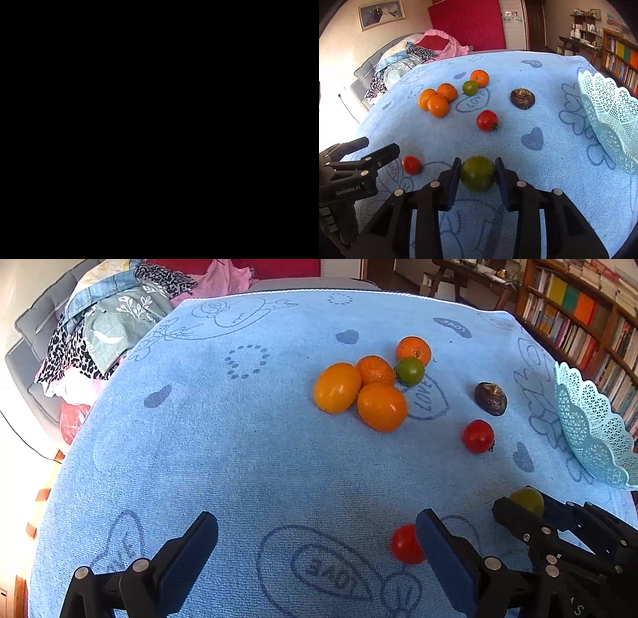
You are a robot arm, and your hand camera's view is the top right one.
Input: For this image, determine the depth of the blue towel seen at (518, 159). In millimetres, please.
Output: 134 mm.
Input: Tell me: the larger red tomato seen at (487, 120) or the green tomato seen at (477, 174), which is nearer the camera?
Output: The green tomato.
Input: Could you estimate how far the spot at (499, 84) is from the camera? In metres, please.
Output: 0.241 m.
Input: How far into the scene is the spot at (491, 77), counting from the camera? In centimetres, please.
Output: 26.8 cm.
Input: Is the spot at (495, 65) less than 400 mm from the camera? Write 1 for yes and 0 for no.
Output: 1
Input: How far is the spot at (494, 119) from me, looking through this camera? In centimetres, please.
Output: 15.6 cm.
